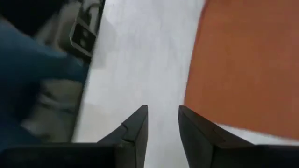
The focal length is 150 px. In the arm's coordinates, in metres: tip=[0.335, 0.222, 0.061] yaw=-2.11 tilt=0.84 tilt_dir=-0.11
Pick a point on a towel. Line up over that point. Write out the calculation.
Towel: at (242, 65)
Spot straight below the gripper: (183, 122)
Error right in the picture ≈ 0.067 m
Error up in the picture ≈ 0.054 m
Picture right, in the arm's axes = (cos(yaw), sin(yaw)) = (cos(-2.11), sin(-2.11)) = (-0.513, -0.858)
Picture up, in the arm's axes = (-sin(yaw), cos(yaw)) = (0.858, -0.513)
Move = error right × picture right + error up × picture up = 0.067 × (-0.513, -0.858) + 0.054 × (0.858, -0.513) = (0.012, -0.085) m
Goal = tip + move = (0.335, 0.222) + (0.012, -0.085) = (0.347, 0.137) m
Distance to move = √(0.012² + (-0.085)²) = 0.086 m
Lined up before the move (within 0.02 m)? 0.086 ≥ 0.02, so no
